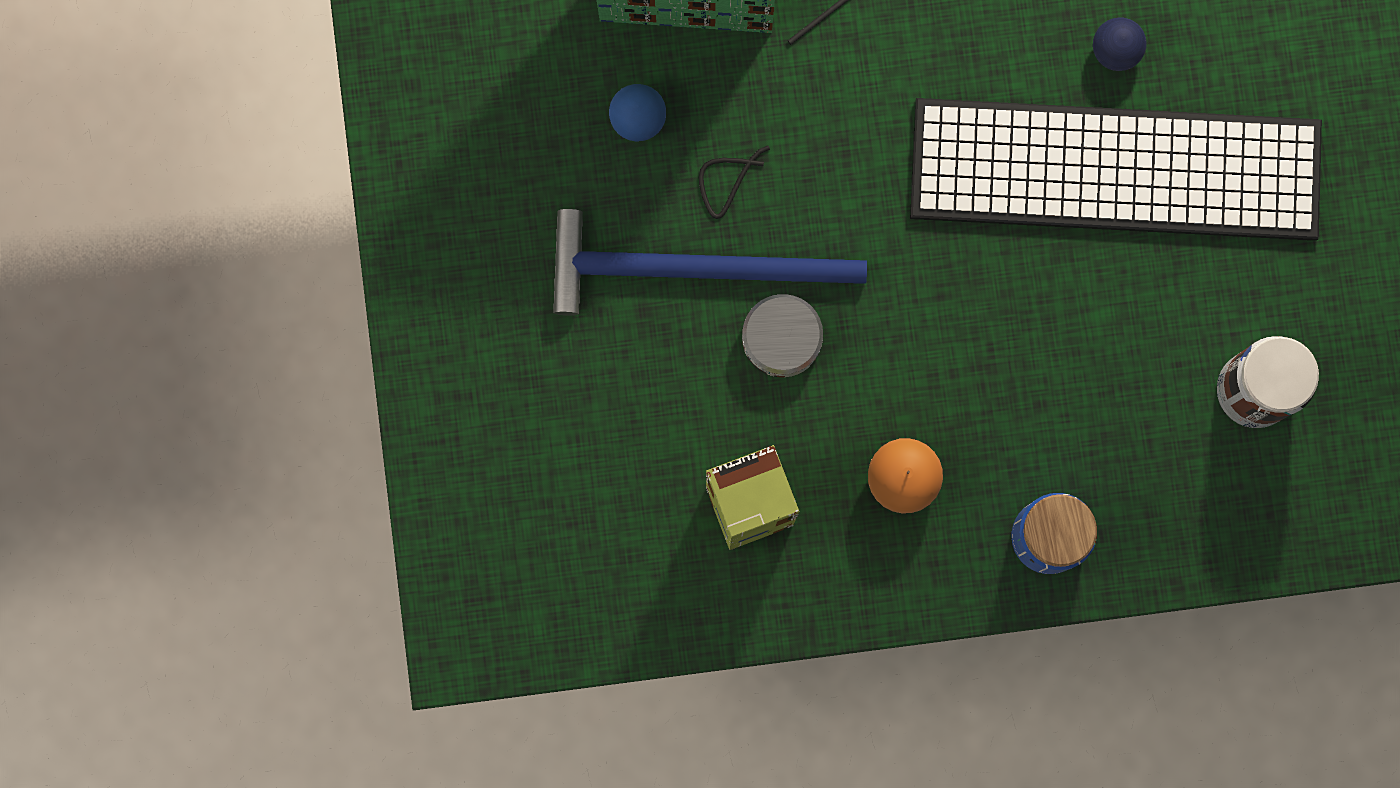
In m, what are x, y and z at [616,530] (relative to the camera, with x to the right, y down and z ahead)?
(-0.088, 0.144, 2.798)

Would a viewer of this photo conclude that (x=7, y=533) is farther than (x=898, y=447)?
Yes

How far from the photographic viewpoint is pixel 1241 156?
283.1 cm

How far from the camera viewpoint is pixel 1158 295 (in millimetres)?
2827

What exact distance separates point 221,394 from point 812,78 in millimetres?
1017

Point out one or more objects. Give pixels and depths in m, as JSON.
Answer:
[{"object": "keyboard", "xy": [1116, 169], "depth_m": 2.830}, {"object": "ball", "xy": [1119, 44], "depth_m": 2.804}]

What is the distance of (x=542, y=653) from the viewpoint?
278.3 centimetres

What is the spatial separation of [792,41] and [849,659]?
3.012ft

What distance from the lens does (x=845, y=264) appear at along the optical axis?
2.808 m

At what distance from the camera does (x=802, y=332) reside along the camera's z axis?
9.147 feet

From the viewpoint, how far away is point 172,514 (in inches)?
135.51

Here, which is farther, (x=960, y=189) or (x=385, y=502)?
(x=385, y=502)

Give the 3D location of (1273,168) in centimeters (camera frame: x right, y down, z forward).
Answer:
(61.1, -24.0, 282.6)

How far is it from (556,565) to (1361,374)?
2.876 ft

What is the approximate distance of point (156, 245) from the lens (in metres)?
3.485

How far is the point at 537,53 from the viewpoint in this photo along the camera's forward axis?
9.387ft

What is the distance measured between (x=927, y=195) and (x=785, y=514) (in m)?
0.429
